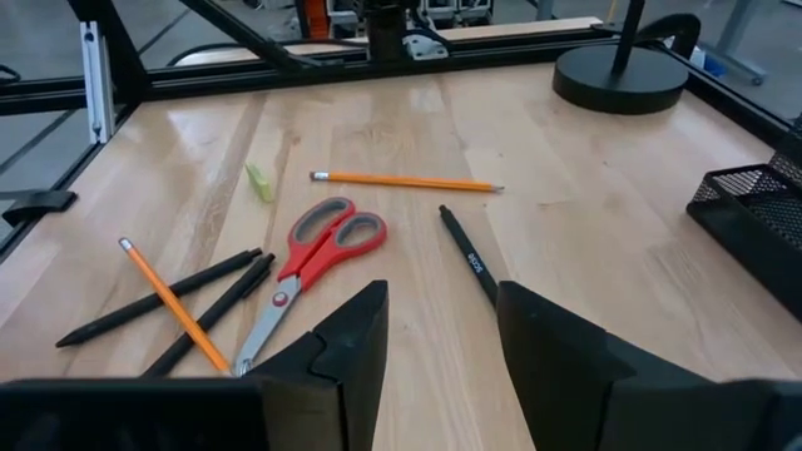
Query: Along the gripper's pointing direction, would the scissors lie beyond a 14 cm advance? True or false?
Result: true
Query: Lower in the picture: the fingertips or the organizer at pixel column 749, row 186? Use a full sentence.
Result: The fingertips are lower in the picture.
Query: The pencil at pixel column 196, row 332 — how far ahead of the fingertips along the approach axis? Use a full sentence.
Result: The fingertips would come level with the pencil at pixel column 196, row 332 after a forward move of 12.6 cm.
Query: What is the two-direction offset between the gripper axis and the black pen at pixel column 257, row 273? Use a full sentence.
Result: The sideways and vertical offset from the gripper's axis to the black pen at pixel column 257, row 273 is 12.2 cm to the left and 8.6 cm down.
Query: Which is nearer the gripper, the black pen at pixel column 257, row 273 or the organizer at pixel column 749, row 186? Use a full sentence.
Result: Given the organizer and the black pen at pixel column 257, row 273, the closer one to the gripper is the black pen.
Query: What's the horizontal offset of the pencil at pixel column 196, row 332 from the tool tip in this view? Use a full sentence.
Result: The lateral shift required before the jaws line up with the pencil at pixel column 196, row 332 is 14.6 cm to the left.
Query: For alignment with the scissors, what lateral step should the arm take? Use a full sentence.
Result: To be in line with the scissors, the fingertips should slide 7.7 cm to the left.
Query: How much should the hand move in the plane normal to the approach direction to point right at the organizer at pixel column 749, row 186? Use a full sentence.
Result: To center the organizer at pixel column 749, row 186 on the tool axis, the gripper moves 27.0 cm to the right and 2.7 cm down.
